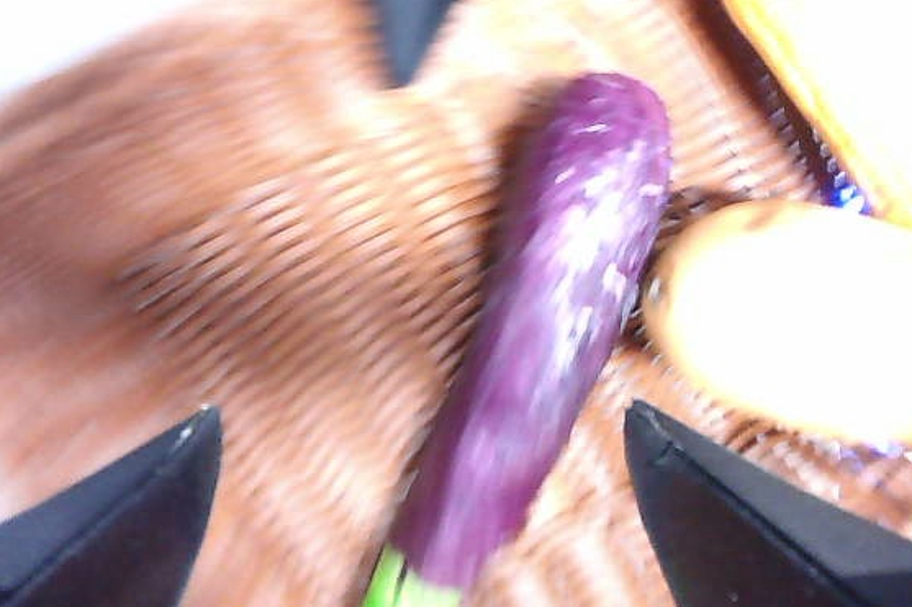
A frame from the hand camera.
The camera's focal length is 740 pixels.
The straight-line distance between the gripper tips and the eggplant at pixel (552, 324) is 5.8 cm.
